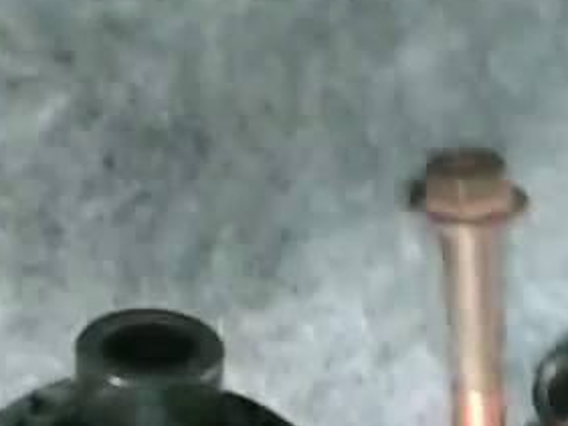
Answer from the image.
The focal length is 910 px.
Query: Is the spot at pixel (532, 388) or the spot at pixel (45, 336) the nearer one?
Result: spot at pixel (45, 336)
Query: how far is the spot at pixel (45, 336) from the spot at pixel (421, 410) in real life
Use inches. Digits only.
Result: 3.2
Query: Which one's nearer, the spot at pixel (13, 305) or the spot at pixel (168, 350)?
Result: spot at pixel (168, 350)
